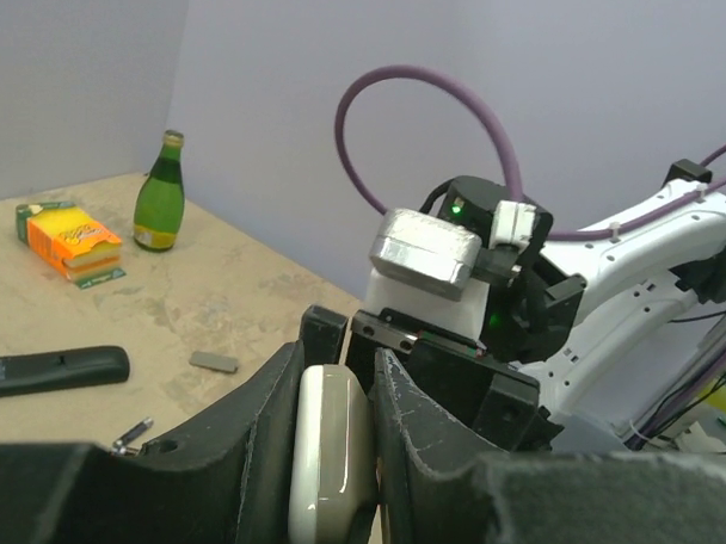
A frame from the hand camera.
the spot at pixel (x=595, y=66) distance from viewpoint = 24.4 inches.
estimated 3D distance, the spot at pixel (x=245, y=204) to the spot at pixel (x=422, y=259) = 30.5 inches.
depth to the spot at pixel (x=591, y=240) = 14.6 inches.
